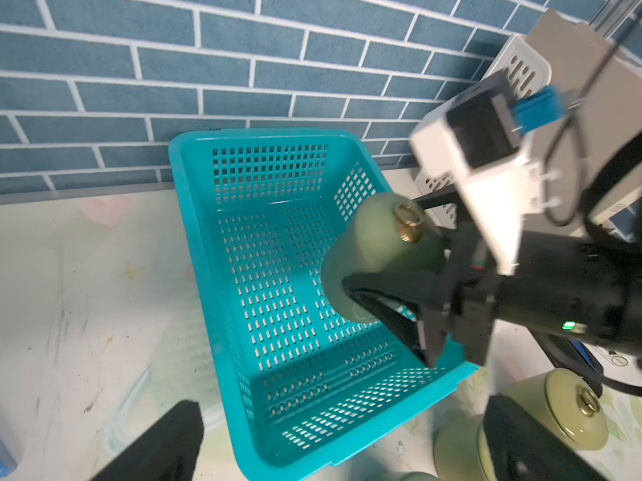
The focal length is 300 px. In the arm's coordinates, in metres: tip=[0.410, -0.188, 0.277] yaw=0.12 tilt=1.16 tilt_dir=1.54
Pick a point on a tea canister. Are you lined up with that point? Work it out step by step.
Tea canister: at (364, 247)
Spot straight below the gripper: (265, 450)
Gap right in the image: about 0.034 m
Gap up in the image: about 0.099 m
Image right, in the arm's axes = (cos(yaw), sin(yaw)) = (cos(0.12), sin(0.12)) = (0.993, 0.120)
Image up, in the arm's axes = (-sin(yaw), cos(yaw)) = (-0.120, 0.993)
Move = gap right * image right + gap up * image up = 0.034 * (0.993, 0.120) + 0.099 * (-0.120, 0.993) = (0.022, 0.102) m
Goal = tip + move = (0.410, -0.188) + (0.022, 0.102) = (0.432, -0.086) m
Distance to move = sqrt(0.022^2 + 0.102^2) = 0.104 m
Lined up (within 0.02 m)? 0.104 >= 0.02, so no
